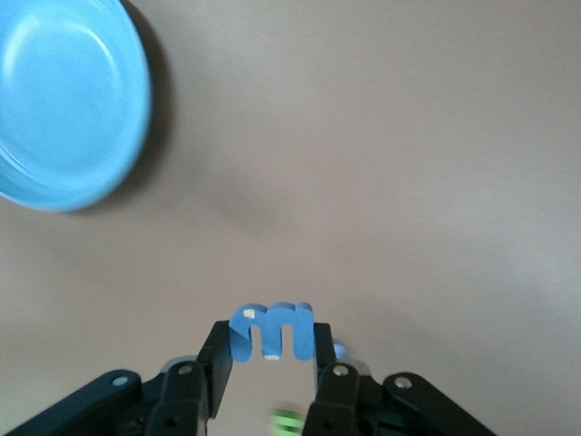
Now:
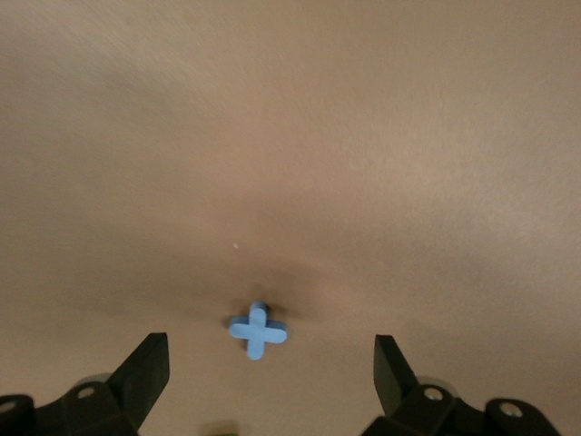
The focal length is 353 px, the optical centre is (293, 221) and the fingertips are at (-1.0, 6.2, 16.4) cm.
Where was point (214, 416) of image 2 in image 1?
[284, 394]
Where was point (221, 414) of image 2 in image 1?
[288, 395]
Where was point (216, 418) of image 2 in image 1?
[284, 397]
